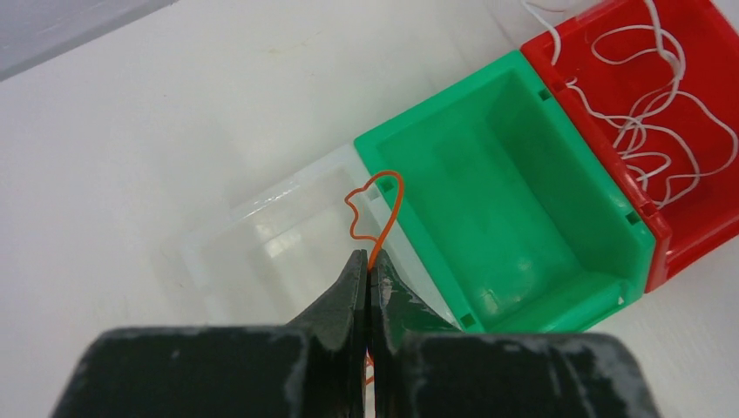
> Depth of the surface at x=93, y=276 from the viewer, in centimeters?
29.8 centimeters.
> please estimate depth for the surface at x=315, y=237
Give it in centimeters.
29.5 centimeters.
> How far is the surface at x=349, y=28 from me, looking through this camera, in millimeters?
327 millimeters.
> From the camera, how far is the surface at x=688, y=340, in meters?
0.275 meters.
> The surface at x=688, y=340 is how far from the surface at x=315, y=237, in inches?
11.4 inches.
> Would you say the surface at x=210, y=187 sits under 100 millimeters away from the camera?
Nope.
